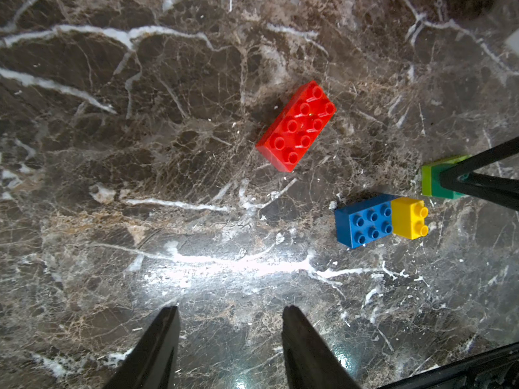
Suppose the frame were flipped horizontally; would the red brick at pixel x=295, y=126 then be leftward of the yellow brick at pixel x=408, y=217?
no
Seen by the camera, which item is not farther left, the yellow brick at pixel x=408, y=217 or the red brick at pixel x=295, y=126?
the yellow brick
